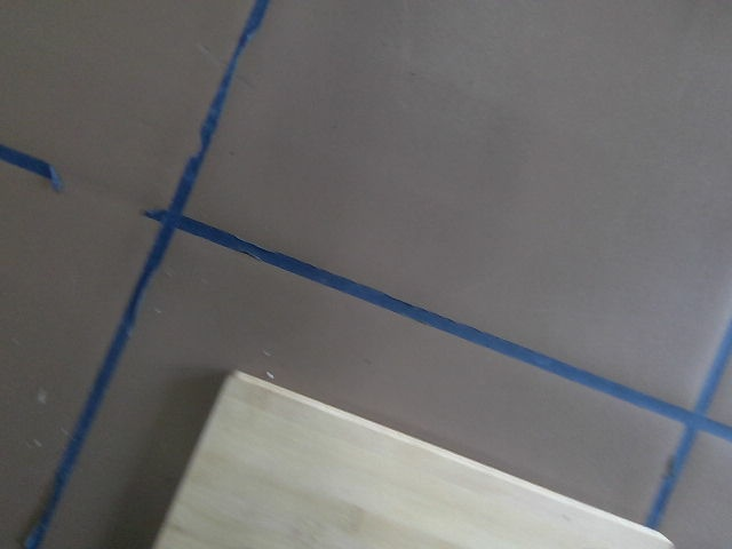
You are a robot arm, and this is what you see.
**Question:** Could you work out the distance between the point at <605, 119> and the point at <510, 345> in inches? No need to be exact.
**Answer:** around 7 inches

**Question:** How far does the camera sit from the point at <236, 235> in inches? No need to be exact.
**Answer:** around 15 inches

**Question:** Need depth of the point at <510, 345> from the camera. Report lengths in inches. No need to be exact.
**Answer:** around 15 inches

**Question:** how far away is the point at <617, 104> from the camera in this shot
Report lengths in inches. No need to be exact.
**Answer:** around 15 inches

